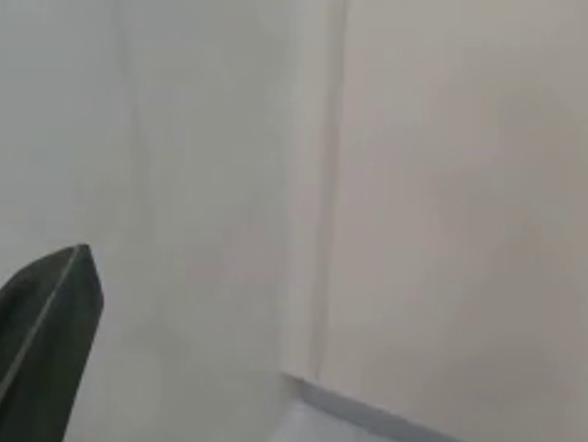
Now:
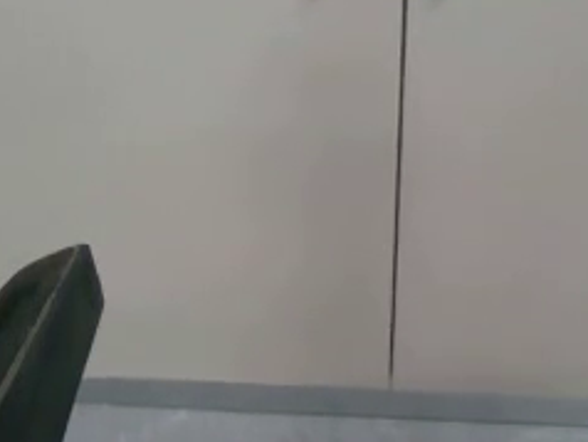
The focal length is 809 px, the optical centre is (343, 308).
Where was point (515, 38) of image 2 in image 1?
out of view
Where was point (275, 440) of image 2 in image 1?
out of view
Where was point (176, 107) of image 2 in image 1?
out of view
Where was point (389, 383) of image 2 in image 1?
out of view
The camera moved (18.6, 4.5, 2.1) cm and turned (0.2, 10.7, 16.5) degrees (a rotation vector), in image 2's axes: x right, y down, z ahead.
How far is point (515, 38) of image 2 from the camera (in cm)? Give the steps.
Same point in image 1: out of view, so can't triangulate
Estimated depth ≈ 54.1 cm
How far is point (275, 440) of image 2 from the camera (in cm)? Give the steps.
Same point in image 1: out of view, so can't triangulate
Estimated depth ≈ 89.4 cm
